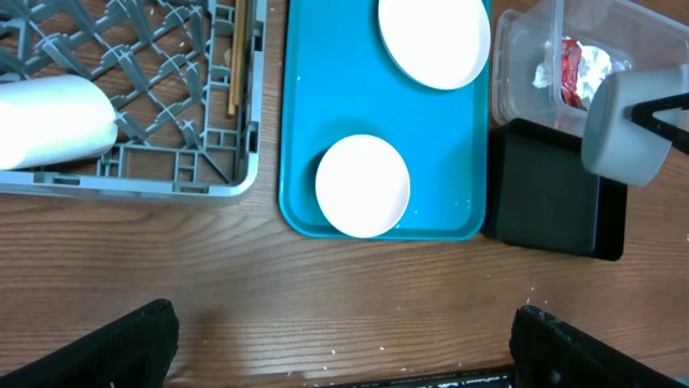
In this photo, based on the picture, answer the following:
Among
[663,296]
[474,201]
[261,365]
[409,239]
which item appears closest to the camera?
[261,365]

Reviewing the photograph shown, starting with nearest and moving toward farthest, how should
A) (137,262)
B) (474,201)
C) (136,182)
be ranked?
1. (136,182)
2. (137,262)
3. (474,201)

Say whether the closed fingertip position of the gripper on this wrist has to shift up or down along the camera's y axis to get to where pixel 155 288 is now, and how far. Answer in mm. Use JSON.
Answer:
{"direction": "down", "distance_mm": 67}

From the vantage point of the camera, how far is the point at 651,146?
30.7 centimetres

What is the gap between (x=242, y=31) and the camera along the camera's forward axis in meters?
0.39

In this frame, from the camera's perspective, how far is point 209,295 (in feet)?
1.29

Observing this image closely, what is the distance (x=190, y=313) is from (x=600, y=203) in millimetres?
674

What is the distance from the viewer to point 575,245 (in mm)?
592

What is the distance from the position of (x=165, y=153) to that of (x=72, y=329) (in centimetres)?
19.9

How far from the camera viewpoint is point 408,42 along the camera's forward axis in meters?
0.49

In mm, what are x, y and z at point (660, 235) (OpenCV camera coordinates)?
(613, 79, 674)

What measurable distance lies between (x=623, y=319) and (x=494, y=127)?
0.44 metres

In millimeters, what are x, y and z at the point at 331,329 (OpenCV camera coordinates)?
(-19, 170, 441)

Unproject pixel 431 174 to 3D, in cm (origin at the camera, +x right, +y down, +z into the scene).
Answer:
(12.2, -3.0, 49.9)

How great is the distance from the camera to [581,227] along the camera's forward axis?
23.58 inches

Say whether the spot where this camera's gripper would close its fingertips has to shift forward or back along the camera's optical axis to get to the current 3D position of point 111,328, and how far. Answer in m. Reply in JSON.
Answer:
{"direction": "back", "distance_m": 0.022}

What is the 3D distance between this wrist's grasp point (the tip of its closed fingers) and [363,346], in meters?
0.40

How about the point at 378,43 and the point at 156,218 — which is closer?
the point at 156,218

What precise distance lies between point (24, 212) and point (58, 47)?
0.533 feet

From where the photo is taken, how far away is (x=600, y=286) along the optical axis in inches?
24.10

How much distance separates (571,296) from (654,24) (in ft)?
1.50

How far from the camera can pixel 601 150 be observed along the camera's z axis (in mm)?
324

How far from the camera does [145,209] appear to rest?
376 millimetres

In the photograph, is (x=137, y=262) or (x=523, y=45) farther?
(x=523, y=45)

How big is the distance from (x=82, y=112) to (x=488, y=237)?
51.1 cm

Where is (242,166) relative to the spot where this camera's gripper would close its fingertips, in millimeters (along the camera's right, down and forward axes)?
(-98, -61, 243)

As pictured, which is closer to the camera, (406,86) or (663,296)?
(406,86)
